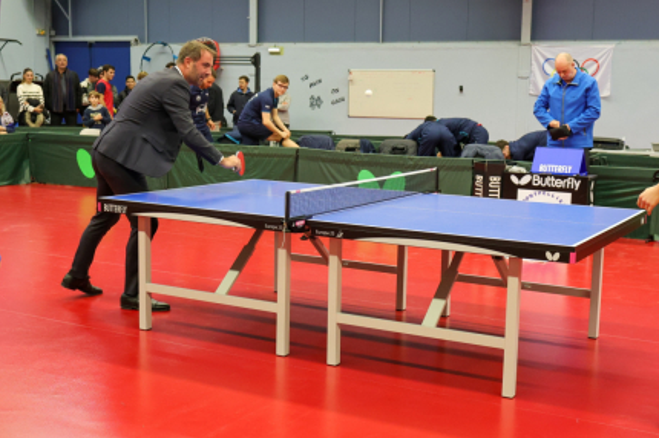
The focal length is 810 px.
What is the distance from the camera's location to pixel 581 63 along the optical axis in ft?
42.5

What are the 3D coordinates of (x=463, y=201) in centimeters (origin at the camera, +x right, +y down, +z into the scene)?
(87, -11, 522)

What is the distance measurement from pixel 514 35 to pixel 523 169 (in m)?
5.84

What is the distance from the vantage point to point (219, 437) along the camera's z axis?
3.47 metres

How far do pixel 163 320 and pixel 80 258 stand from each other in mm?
792

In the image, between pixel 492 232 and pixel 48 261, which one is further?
pixel 48 261

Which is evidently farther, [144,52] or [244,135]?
[144,52]

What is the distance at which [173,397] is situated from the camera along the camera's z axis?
393 cm

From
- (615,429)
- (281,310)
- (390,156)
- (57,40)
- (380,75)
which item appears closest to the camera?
(615,429)

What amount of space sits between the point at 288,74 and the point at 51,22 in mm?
6366

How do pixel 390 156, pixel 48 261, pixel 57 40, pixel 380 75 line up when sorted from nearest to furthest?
pixel 48 261, pixel 390 156, pixel 380 75, pixel 57 40

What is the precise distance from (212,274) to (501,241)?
132 inches

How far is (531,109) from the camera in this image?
1346 cm

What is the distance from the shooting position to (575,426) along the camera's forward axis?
3.60 m

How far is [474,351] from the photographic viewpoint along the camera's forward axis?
471cm

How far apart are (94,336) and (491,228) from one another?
8.10ft

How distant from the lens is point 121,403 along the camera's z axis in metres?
3.85

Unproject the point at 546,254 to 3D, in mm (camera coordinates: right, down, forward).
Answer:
(976, 162, 3588)

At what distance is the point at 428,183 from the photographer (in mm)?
6055

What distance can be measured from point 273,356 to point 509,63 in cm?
1024

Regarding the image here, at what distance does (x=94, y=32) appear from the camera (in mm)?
18095

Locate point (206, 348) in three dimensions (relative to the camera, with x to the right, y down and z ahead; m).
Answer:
(-0.71, 0.75, 4.70)

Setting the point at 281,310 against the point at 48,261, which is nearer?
the point at 281,310
